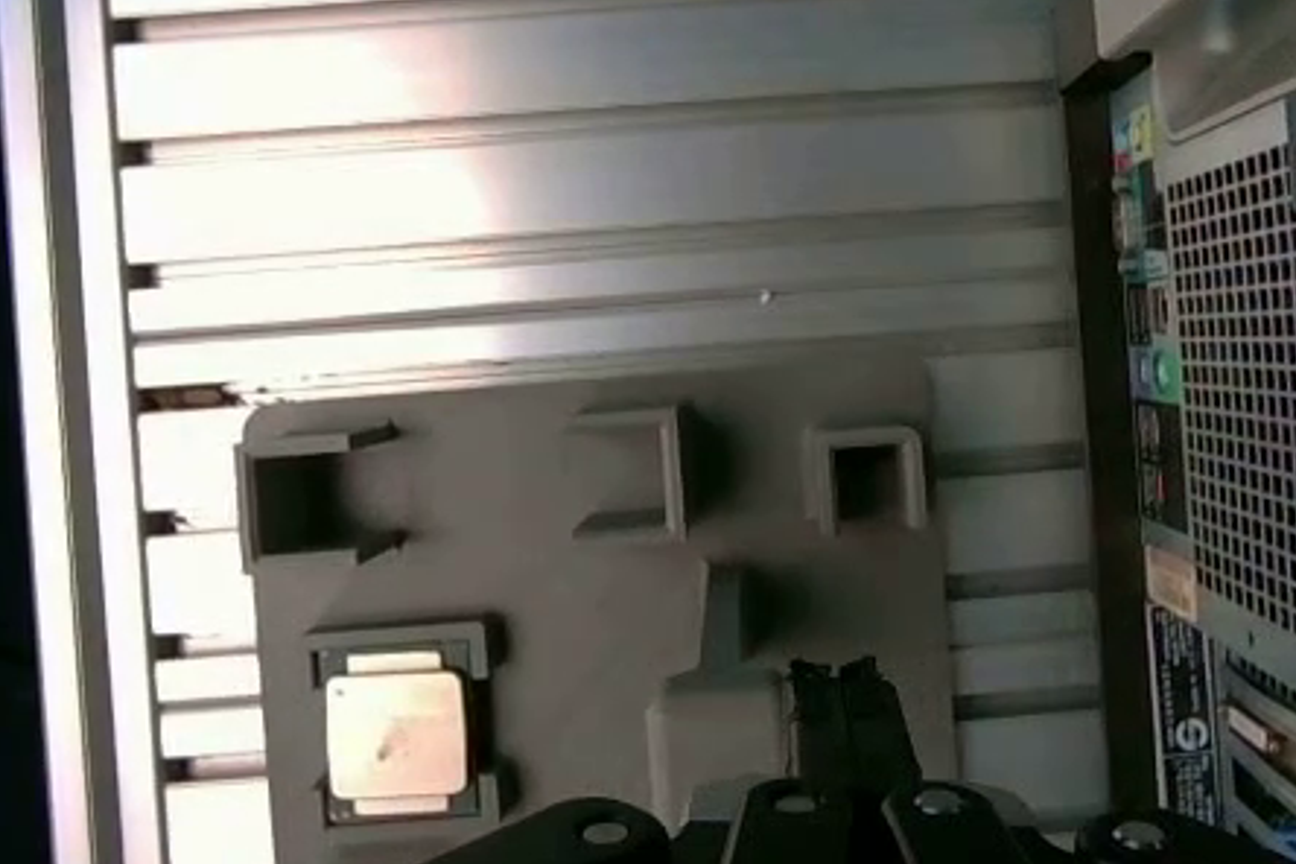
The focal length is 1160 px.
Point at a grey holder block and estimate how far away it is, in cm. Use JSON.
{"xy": [862, 474], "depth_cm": 35.6}
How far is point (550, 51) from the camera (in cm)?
37.4
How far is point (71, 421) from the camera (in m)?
0.37
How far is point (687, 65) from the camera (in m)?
0.38
